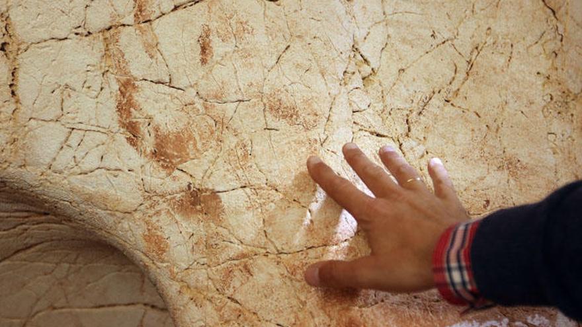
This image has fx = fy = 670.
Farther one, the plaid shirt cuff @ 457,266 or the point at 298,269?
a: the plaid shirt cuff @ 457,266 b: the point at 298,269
b
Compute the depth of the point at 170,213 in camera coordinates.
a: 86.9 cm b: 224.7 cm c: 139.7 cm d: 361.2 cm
a
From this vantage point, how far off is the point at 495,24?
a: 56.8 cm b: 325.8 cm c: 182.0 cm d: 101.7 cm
d
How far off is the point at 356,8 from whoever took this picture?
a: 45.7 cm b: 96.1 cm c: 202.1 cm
b
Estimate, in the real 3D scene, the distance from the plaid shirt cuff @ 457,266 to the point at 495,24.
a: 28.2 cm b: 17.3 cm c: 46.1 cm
c
